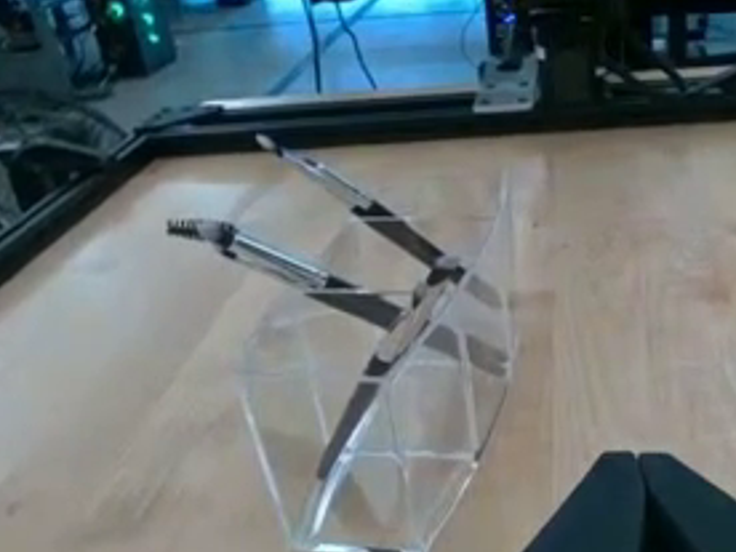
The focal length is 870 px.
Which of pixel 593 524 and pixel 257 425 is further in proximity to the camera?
pixel 257 425

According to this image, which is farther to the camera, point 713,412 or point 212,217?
point 212,217

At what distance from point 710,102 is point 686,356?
1.222 feet

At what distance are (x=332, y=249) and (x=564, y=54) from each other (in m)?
0.287

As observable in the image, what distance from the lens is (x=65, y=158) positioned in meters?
0.756

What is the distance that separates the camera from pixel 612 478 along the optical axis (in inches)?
3.60

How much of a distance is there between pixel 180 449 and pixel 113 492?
3.4 cm

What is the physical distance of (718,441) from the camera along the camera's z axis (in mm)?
342

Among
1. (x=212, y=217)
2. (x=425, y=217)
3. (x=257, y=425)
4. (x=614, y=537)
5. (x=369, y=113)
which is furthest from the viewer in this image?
(x=369, y=113)

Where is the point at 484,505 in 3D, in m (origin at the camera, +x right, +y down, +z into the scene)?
(0.046, 0.091, 0.338)

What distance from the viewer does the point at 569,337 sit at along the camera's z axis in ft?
1.434

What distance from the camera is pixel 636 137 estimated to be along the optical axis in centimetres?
69.4

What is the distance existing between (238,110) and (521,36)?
280 mm

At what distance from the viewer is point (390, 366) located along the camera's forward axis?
285 millimetres

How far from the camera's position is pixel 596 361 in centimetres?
41.2

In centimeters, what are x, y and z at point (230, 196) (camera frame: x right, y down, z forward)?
(-10.1, -6.1, 71.1)

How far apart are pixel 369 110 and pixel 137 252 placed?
0.275 metres

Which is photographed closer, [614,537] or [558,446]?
[614,537]

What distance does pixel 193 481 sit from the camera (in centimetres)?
39.1

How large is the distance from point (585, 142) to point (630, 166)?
0.071m

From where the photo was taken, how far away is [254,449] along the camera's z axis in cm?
40.4

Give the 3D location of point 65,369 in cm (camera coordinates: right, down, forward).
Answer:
(-15.8, 5.2, 50.3)

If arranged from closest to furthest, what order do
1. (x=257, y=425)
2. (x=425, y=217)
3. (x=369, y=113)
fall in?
1. (x=257, y=425)
2. (x=425, y=217)
3. (x=369, y=113)
